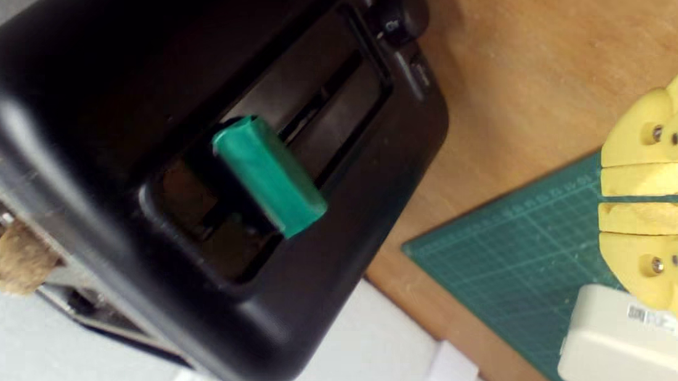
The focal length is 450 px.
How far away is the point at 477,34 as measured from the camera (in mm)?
363

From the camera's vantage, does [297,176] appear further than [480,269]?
No

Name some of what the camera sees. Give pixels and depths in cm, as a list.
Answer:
- green lever knob [269,177]: 22.6 cm
- cream rounded block [637,359]: 40.8 cm

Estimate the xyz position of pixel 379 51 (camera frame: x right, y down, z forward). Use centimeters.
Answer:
(2.8, -9.6, 31.8)

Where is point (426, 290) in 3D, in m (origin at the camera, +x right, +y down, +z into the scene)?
(0.126, 0.144, 0.647)

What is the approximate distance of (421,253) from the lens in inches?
23.10

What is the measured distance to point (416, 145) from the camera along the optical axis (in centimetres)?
34.2

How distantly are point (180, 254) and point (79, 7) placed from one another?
115 millimetres

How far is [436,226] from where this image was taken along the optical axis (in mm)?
542

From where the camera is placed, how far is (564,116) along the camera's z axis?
1.205ft

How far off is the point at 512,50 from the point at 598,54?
60mm

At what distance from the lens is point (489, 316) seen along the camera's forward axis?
598 millimetres

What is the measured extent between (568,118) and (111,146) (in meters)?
0.33

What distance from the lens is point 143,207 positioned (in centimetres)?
20.3

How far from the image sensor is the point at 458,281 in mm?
585

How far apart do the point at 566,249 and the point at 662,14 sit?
23.9 cm

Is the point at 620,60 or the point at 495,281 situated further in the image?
the point at 495,281

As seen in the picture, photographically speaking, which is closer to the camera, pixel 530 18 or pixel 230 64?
pixel 230 64
